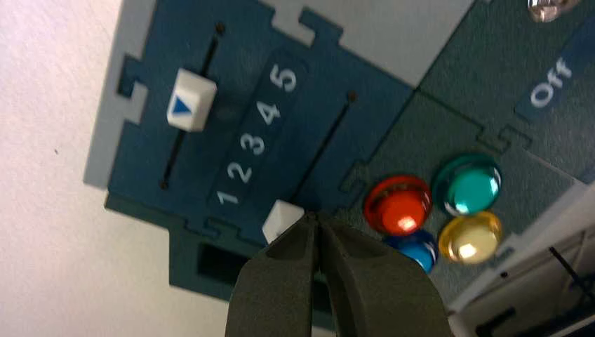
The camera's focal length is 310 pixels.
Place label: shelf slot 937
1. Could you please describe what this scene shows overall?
A dark panel made of interlocking, puzzle-like pieces sits on a pale surface, seen at a tilt. It has two slots with white sliding knobs, a printed number scale, and a cluster of shiny coloured domes. Dark gripper fingers reach in from the bottom edge.
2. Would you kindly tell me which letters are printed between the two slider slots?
Those are numbers, 1 to 5, not letters.
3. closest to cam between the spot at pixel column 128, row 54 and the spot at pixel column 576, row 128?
The spot at pixel column 128, row 54.
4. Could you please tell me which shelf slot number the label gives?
The label gives shelf slot 937.
